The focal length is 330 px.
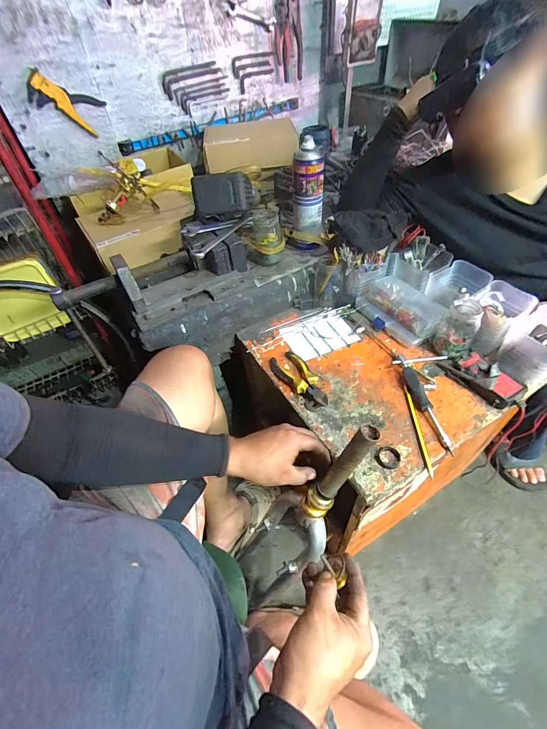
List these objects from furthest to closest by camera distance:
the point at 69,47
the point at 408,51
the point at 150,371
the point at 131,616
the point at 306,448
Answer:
the point at 408,51, the point at 69,47, the point at 150,371, the point at 306,448, the point at 131,616

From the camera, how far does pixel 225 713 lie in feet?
1.191

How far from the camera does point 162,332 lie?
2.143 ft

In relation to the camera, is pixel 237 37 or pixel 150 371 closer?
pixel 150 371

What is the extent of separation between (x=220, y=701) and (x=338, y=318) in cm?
63.6

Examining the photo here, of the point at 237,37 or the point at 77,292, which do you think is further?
the point at 237,37

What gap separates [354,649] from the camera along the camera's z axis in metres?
0.340

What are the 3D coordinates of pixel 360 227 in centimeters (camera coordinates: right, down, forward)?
(17.9, -28.3, 68.1)

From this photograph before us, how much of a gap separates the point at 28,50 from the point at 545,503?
5.623 ft

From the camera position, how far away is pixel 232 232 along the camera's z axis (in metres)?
0.691

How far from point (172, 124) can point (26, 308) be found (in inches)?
27.65

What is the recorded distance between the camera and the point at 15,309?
2.899 ft

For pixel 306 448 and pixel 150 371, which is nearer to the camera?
pixel 306 448

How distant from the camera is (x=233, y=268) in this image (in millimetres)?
698

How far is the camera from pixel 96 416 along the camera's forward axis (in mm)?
452

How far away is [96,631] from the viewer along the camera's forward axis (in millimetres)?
253

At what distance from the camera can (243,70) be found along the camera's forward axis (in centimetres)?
102.2

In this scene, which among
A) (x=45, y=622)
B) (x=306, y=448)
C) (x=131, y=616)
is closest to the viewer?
(x=45, y=622)

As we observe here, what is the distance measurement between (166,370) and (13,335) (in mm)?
631

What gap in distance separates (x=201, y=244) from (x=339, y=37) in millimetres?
1034

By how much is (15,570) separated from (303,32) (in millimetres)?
1480

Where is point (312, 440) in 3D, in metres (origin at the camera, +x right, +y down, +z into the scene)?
(0.059, 0.117, 0.507)

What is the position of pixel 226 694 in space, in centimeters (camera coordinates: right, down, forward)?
(-5.3, 37.4, 37.3)
